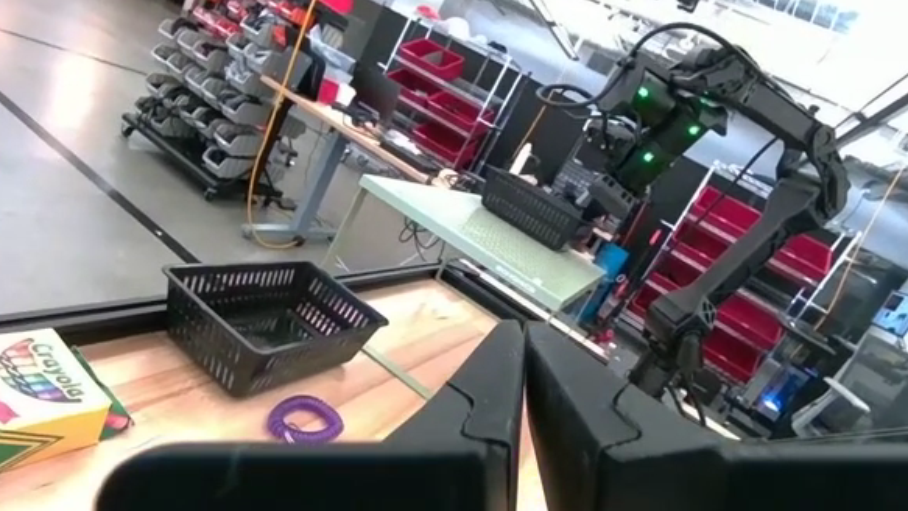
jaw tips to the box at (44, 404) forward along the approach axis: 112 mm
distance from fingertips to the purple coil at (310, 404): 320 mm
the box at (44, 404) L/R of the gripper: Left
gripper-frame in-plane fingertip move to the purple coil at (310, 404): Left: 140 mm and down: 179 mm
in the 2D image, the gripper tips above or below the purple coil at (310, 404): Above
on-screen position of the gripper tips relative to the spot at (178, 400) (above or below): Above
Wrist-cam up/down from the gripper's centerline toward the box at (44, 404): Down
